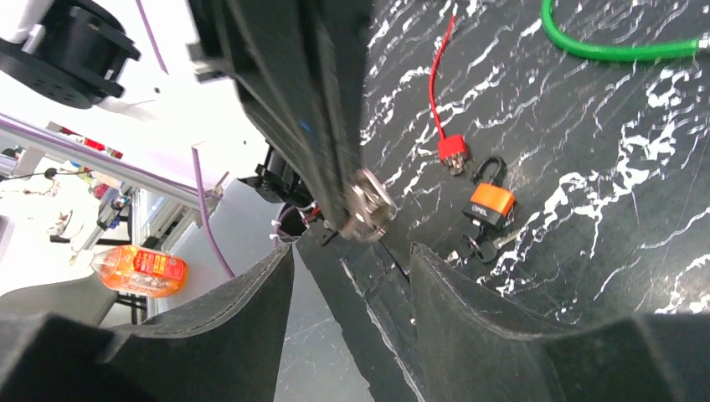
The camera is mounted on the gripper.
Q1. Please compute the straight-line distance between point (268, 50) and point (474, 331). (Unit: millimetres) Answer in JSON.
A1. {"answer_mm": 102}

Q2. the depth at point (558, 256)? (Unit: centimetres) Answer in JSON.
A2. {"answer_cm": 36.0}

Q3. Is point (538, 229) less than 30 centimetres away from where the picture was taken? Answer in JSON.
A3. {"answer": false}

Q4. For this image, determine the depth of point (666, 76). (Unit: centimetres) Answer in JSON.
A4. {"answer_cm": 35.7}

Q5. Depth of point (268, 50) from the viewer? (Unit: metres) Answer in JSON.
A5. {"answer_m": 0.117}

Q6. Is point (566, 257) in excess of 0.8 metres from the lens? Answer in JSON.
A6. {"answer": false}

